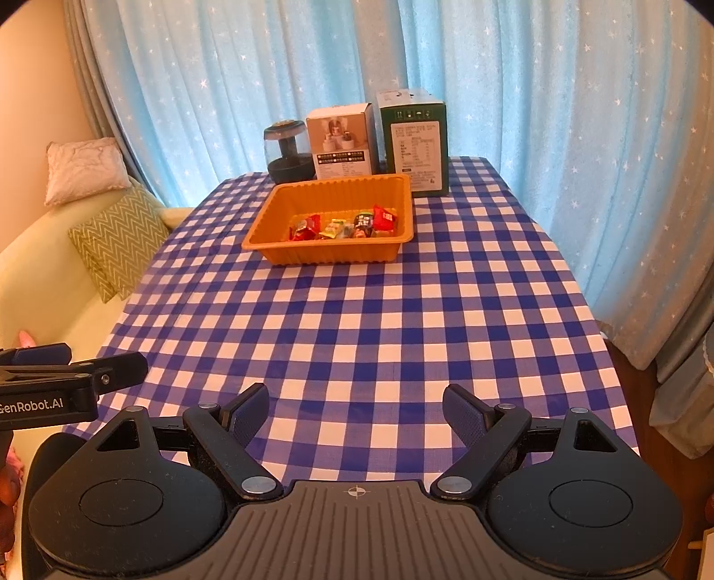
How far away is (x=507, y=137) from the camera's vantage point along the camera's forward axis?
0.80 m

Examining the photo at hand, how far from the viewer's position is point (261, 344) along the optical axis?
44.8 cm

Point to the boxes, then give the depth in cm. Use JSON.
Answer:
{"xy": [414, 147], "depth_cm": 59.9}

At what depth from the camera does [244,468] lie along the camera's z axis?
0.201ft

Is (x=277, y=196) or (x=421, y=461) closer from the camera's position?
(x=421, y=461)

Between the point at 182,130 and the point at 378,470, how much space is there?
146.9 cm

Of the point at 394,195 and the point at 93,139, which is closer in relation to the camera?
the point at 394,195

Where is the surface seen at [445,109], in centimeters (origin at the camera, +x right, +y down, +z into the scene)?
(16.9, -38.0, 53.8)

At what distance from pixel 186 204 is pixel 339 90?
3.120 feet

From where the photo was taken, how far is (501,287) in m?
0.46

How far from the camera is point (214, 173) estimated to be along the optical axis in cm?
125.0

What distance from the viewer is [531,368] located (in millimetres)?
357

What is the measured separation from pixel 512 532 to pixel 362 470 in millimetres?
294

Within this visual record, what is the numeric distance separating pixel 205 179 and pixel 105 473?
4.954 feet

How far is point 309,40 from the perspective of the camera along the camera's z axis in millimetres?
744

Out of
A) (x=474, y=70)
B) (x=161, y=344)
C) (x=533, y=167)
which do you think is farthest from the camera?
(x=533, y=167)

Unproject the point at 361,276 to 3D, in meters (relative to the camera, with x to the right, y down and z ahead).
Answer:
(0.008, -0.050, 0.520)

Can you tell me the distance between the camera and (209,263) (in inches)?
24.04
